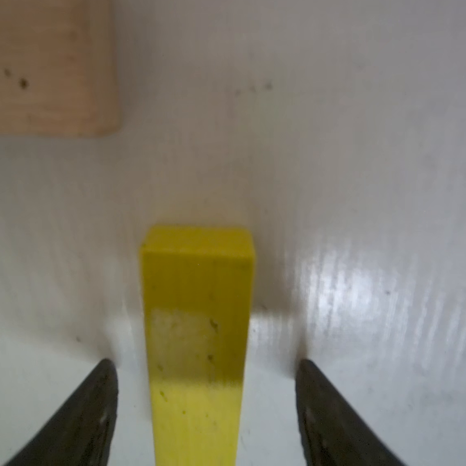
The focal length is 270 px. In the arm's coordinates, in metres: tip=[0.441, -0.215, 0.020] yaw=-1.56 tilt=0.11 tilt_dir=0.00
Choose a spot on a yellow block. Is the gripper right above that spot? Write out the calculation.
Yellow block: at (196, 262)
Where the gripper would land: (206, 373)
Offset right in the picture ≈ -0.002 m
Offset up in the picture ≈ 0.050 m
Picture right, in the arm's axes = (cos(yaw), sin(yaw)) = (cos(-1.56), sin(-1.56)) = (0.011, -1.000)
Picture up, in the arm's axes = (-sin(yaw), cos(yaw)) = (1.000, 0.011)
Move = offset right × picture right + offset up × picture up = -0.002 × (0.011, -1.000) + 0.050 × (1.000, 0.011) = (0.050, 0.003) m
New position = tip + move = (0.441, -0.215) + (0.050, 0.003) = (0.491, -0.212) m
Length of the move = √(0.050² + 0.003²) = 0.050 m
Lined up (within 0.02 m)? 0.050 ≥ 0.02, so no
